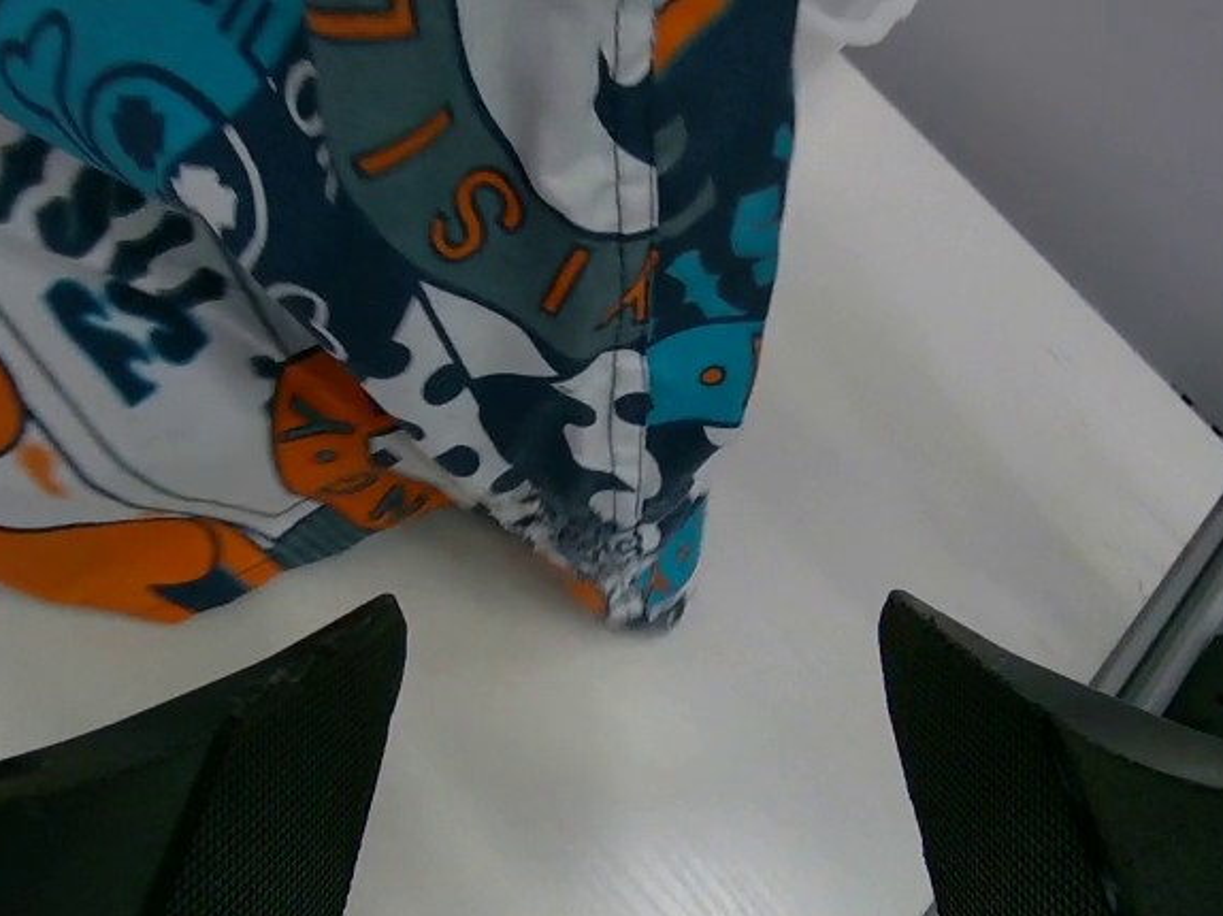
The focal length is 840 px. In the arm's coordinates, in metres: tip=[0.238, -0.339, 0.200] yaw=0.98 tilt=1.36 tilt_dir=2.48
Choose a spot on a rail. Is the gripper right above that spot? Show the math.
Rail: at (1194, 640)
Where the gripper would land: (484, 787)
Error right in the image ≈ 0.373 m
Error up in the image ≈ 0.092 m
Image right, in the arm's axes = (cos(yaw), sin(yaw)) = (cos(0.98), sin(0.98)) = (0.557, 0.830)
Image up, in the arm's axes = (-sin(yaw), cos(yaw)) = (-0.830, 0.557)
Move = error right * image right + error up * image up = 0.373 * (0.557, 0.830) + 0.092 * (-0.830, 0.557) = (0.131, 0.361) m
Goal = tip + move = (0.238, -0.339) + (0.131, 0.361) = (0.369, 0.022) m
Distance to move = sqrt(0.131^2 + 0.361^2) = 0.384 m
Lined up (within 0.02 m)? 0.384 >= 0.02, so no
